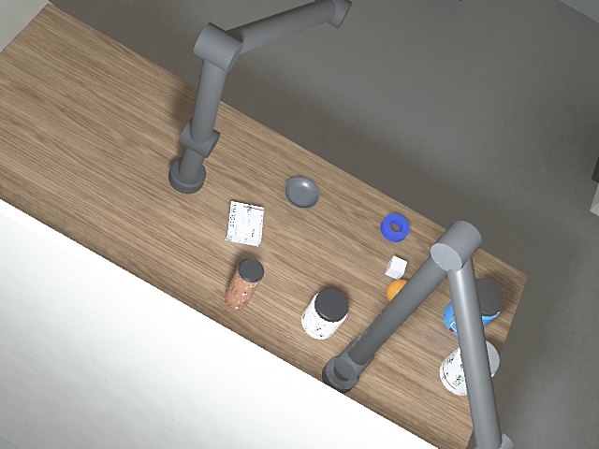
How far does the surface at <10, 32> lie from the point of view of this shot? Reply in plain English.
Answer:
8.3 ft.
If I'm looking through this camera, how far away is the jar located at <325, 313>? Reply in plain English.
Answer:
Close to 6.0 ft.
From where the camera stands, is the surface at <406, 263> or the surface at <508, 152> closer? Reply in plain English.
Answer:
The surface at <406, 263> is the nearer one.
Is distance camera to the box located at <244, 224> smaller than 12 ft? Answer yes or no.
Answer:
yes
